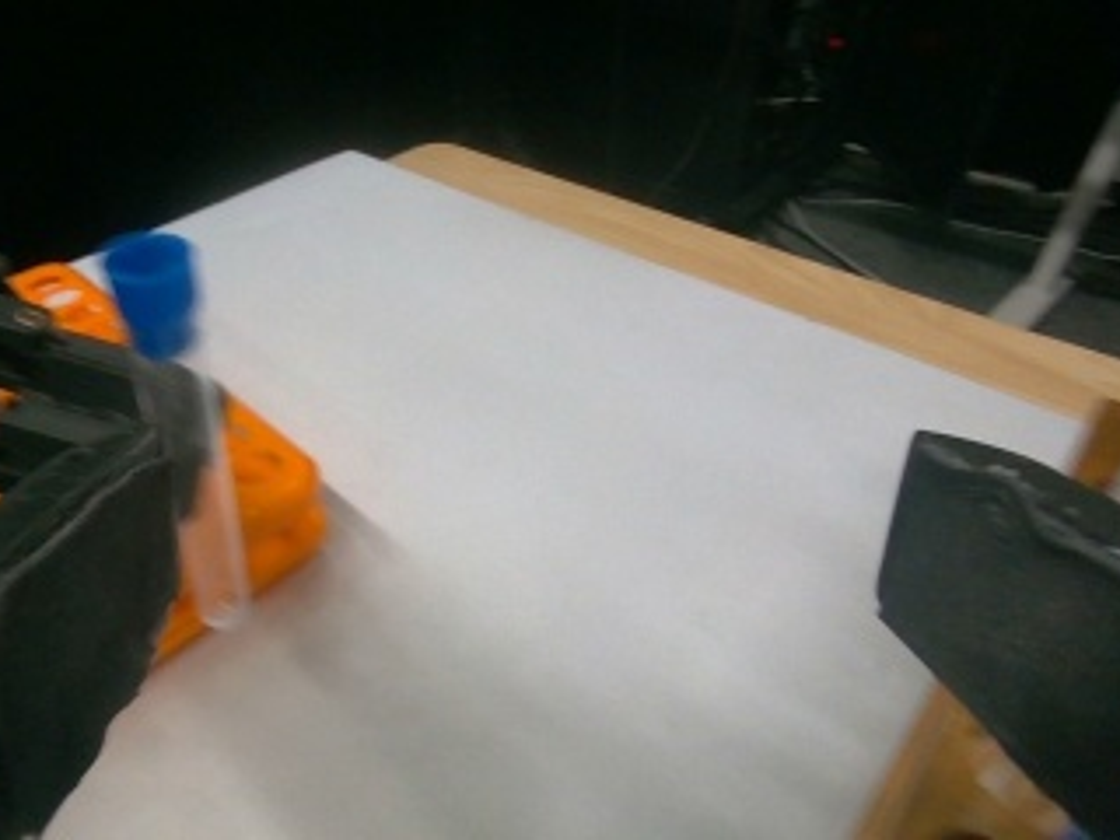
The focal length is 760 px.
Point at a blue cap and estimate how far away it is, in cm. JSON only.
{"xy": [148, 257], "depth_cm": 13.4}
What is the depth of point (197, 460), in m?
0.156
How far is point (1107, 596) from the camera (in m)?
0.063
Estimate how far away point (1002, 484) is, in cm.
7.2
